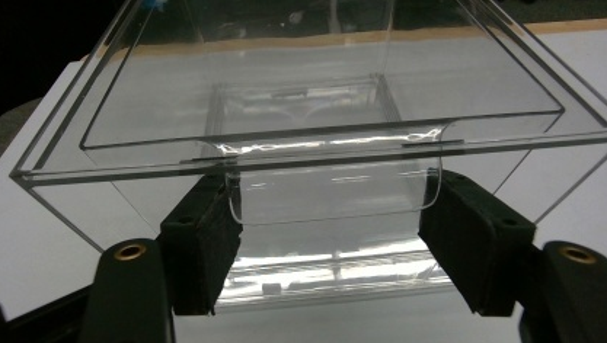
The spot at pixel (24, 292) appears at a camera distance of 17 centimeters.
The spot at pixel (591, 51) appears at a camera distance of 30 centimeters.
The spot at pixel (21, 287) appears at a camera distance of 18 centimeters.
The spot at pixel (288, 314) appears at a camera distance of 16 centimeters.
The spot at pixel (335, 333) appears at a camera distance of 16 centimeters.
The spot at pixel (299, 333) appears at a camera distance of 16 centimeters.
